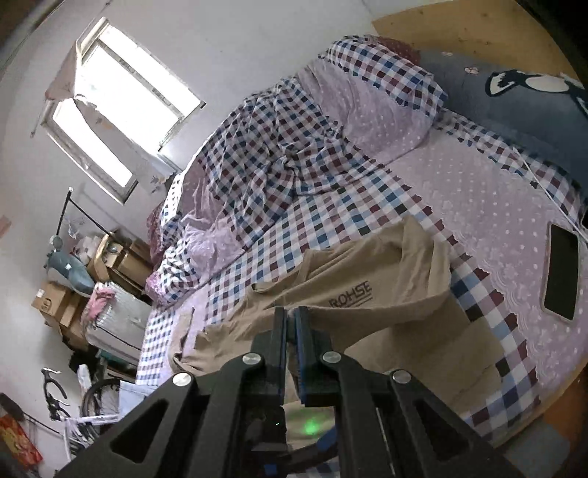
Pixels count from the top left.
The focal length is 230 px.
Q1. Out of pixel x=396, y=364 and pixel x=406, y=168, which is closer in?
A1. pixel x=396, y=364

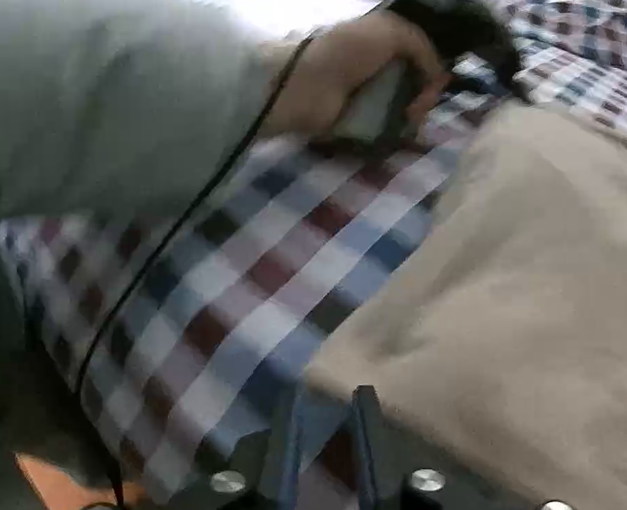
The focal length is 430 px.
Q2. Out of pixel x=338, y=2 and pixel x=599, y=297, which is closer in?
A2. pixel x=599, y=297

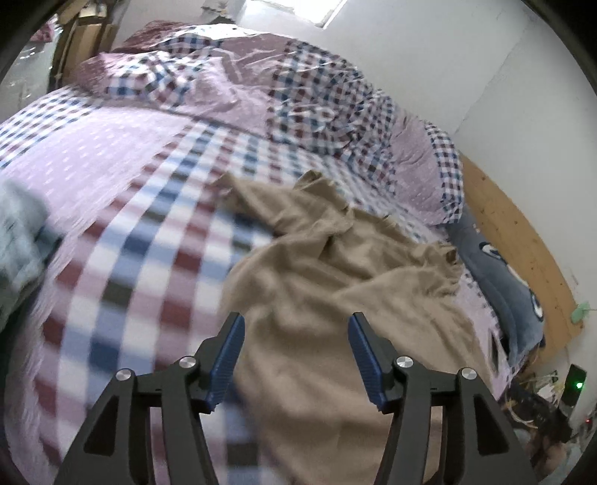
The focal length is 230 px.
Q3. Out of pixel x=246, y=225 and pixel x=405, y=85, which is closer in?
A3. pixel x=246, y=225

